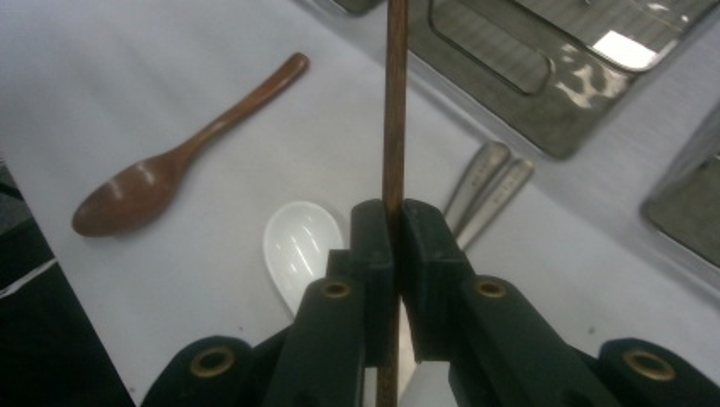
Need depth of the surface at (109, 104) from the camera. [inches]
10.5 in.
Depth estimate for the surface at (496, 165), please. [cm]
22.1 cm.
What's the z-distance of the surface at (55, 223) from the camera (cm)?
23.1 cm.
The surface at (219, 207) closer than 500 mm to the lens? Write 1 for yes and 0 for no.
1
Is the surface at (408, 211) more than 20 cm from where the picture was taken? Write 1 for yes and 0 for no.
0
